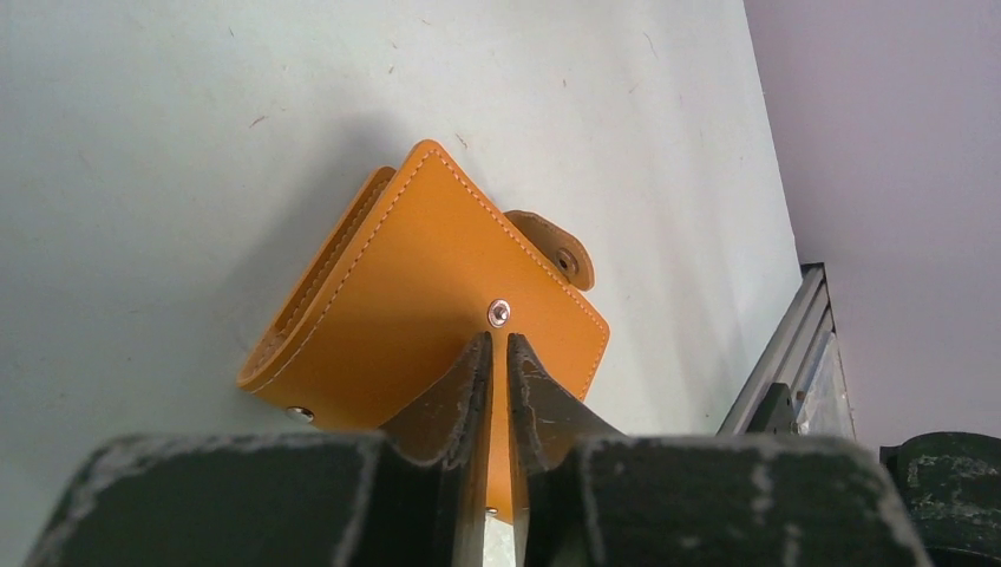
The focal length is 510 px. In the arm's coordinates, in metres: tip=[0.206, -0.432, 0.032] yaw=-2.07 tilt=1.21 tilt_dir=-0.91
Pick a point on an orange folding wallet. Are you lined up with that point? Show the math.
Orange folding wallet: at (436, 271)
Where the gripper would land if lowered vertically: (443, 348)
Error right in the picture ≈ -0.022 m
Error up in the picture ≈ 0.020 m
Picture right, in the arm's axes = (cos(yaw), sin(yaw)) = (cos(-2.07), sin(-2.07)) = (-0.479, -0.878)
Picture up, in the arm's axes = (-sin(yaw), cos(yaw)) = (0.878, -0.479)
Move = error right × picture right + error up × picture up = -0.022 × (-0.479, -0.878) + 0.020 × (0.878, -0.479) = (0.028, 0.010) m
Goal = tip + move = (0.206, -0.432) + (0.028, 0.010) = (0.234, -0.422) m
Distance to move = √(0.028² + 0.010²) = 0.030 m
Lined up (within 0.02 m)? 0.030 ≥ 0.02, so no
